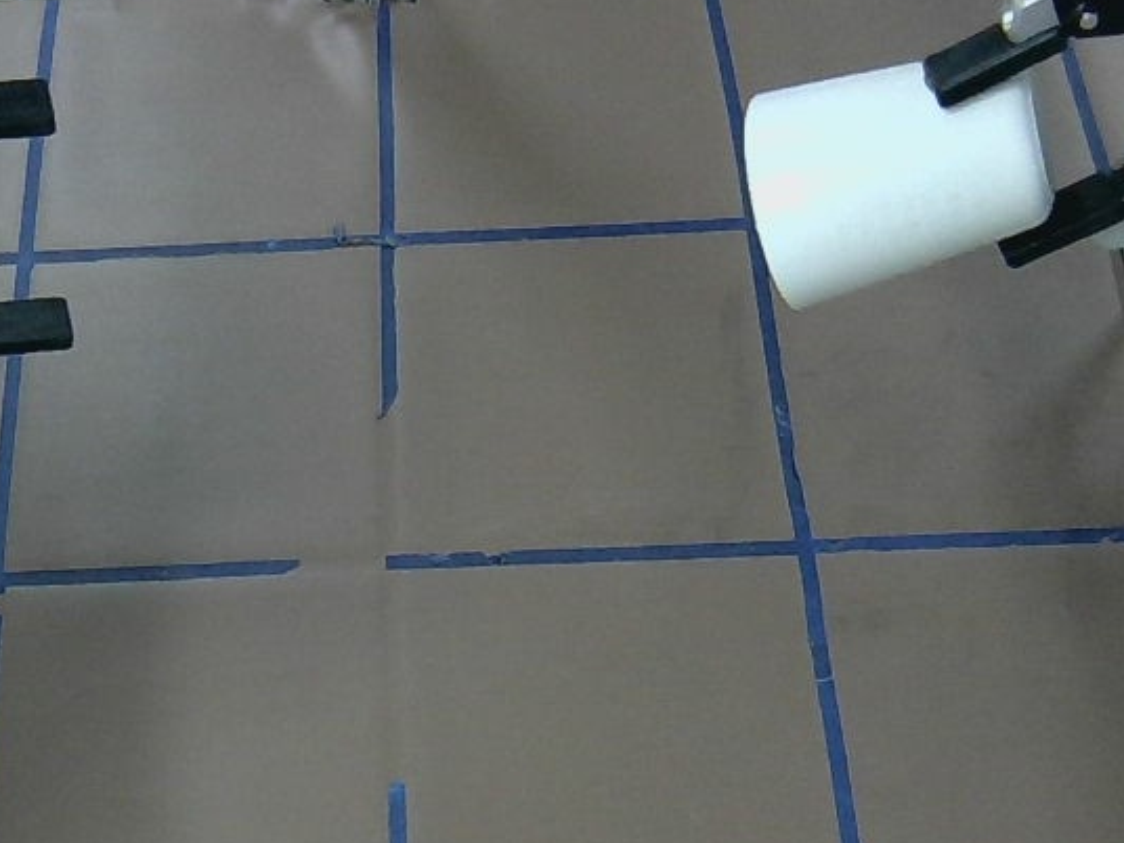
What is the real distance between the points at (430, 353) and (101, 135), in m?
0.30
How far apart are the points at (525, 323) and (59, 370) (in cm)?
30.4
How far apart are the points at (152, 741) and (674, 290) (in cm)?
44.2
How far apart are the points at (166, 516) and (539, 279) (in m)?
0.29
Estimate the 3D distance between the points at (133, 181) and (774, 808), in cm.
59.5
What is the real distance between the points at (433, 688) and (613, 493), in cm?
16.9
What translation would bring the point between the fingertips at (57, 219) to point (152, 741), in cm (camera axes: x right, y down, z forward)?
-1.7, 21.5, 34.3
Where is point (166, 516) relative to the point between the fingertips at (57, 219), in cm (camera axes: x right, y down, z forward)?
-1.6, 8.3, 40.3
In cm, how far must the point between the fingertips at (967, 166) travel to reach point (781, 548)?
41.8
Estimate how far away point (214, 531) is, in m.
0.90
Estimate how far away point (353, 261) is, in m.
0.98
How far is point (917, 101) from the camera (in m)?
0.46
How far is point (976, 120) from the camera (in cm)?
44.8
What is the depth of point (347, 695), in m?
0.85
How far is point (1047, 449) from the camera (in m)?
0.89
